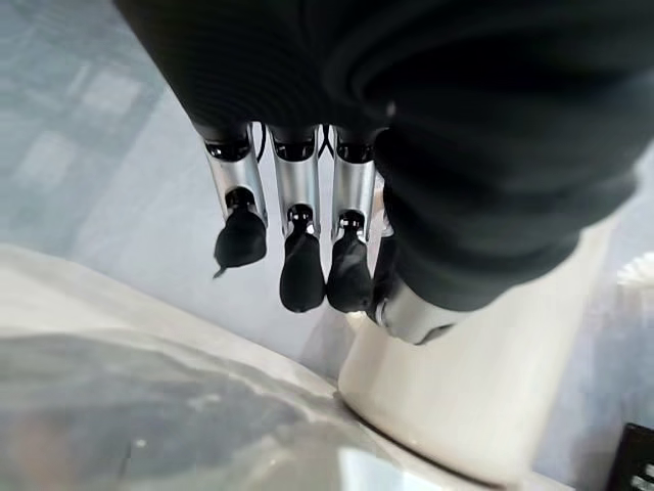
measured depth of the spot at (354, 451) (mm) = 125
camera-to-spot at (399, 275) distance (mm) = 91
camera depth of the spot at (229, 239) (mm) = 125
